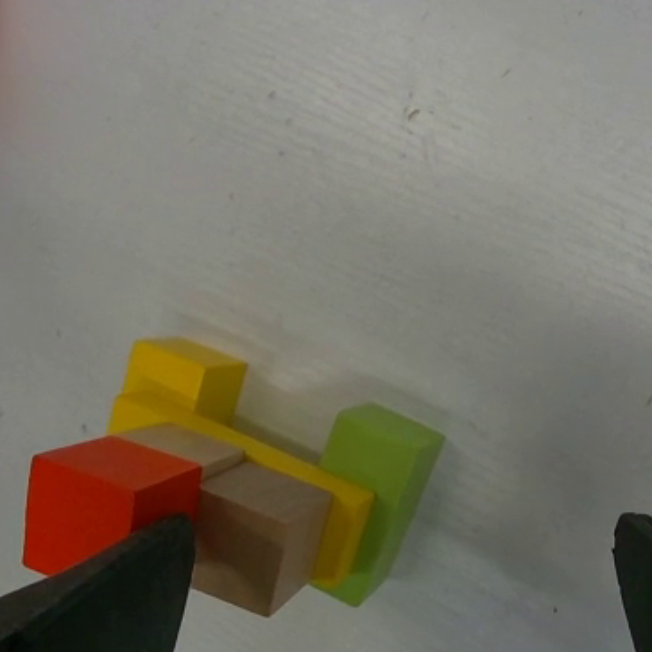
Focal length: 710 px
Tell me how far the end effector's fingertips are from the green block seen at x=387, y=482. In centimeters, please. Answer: 3.5
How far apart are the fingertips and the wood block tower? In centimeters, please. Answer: 4.0
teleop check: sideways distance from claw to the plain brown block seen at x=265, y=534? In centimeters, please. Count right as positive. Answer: -3.1
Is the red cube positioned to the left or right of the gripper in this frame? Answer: left
